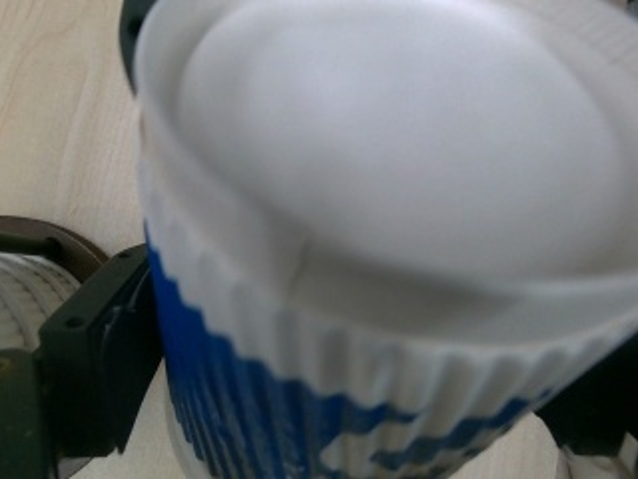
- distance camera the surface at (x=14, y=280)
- The camera is 122 millimeters from the surface at (x=14, y=280).
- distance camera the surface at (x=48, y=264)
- The camera is 151 millimeters from the surface at (x=48, y=264).
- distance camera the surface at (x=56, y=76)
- The camera is 176 millimeters from the surface at (x=56, y=76).
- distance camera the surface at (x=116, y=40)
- The camera is 182 millimeters from the surface at (x=116, y=40).
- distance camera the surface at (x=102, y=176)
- The camera is 175 millimeters from the surface at (x=102, y=176).
